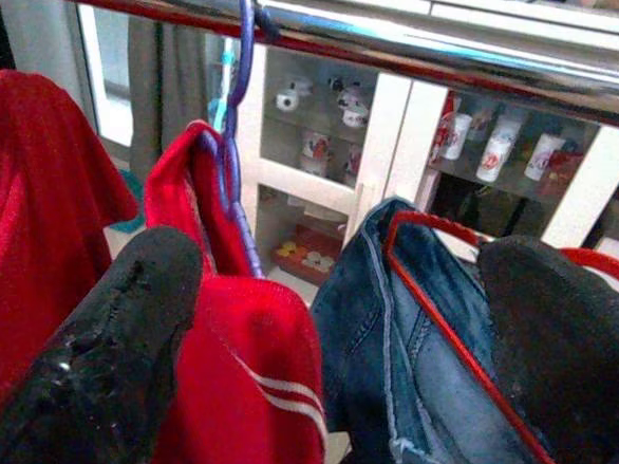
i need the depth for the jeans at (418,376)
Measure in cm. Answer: 26.6 cm
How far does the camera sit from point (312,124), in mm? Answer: 933 mm
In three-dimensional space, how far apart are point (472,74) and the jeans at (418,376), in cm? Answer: 19.0 cm
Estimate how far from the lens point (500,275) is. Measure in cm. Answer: 9.3 cm
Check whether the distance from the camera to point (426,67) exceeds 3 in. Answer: yes
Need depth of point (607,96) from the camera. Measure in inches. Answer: 5.0 in
